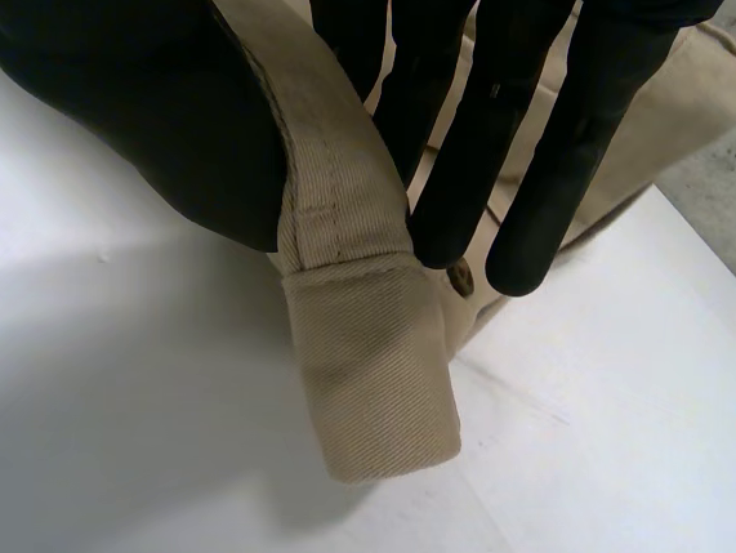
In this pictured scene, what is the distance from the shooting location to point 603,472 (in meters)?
0.219

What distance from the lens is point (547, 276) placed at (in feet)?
0.953

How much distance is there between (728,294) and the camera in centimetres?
50.2

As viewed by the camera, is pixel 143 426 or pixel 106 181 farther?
pixel 106 181

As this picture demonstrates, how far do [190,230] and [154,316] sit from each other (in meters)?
0.035

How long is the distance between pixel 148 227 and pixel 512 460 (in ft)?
0.502

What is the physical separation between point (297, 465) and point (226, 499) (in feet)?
0.072

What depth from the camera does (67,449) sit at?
0.381ft

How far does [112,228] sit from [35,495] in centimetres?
7.4

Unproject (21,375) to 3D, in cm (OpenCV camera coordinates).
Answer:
(-8.4, 2.4, 12.0)

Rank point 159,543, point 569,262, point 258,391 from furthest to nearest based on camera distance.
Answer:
point 569,262, point 258,391, point 159,543

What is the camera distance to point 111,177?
16.2 cm

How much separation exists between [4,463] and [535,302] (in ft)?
0.761

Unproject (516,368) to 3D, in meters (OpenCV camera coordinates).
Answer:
(0.065, 0.040, 0.225)

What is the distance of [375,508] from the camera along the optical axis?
0.147 m

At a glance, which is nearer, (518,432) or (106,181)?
(106,181)

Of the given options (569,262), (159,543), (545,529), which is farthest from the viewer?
(569,262)

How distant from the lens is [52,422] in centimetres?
11.8

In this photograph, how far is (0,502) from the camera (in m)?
0.106

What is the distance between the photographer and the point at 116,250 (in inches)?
5.82

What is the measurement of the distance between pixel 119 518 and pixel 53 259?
0.235ft

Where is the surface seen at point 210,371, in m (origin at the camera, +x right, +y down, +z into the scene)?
(-0.045, 0.027, 0.143)

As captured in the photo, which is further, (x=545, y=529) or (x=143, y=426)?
(x=545, y=529)
